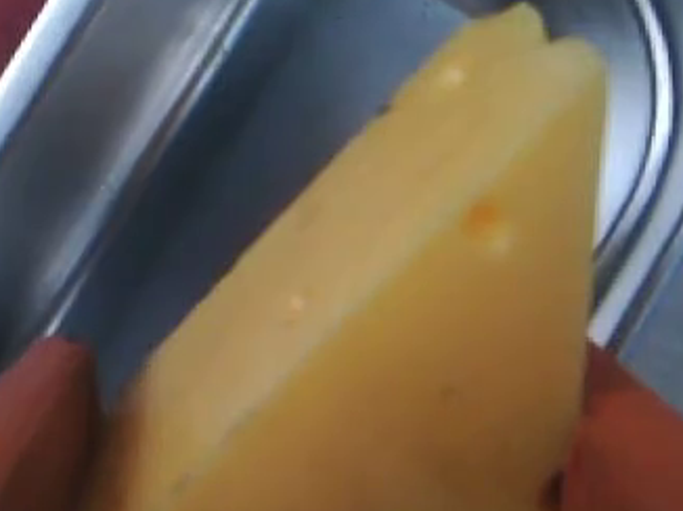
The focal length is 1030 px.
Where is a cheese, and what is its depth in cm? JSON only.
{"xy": [329, 461], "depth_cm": 8.4}
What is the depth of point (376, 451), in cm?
8.4
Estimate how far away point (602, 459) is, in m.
0.088
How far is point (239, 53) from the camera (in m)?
0.198
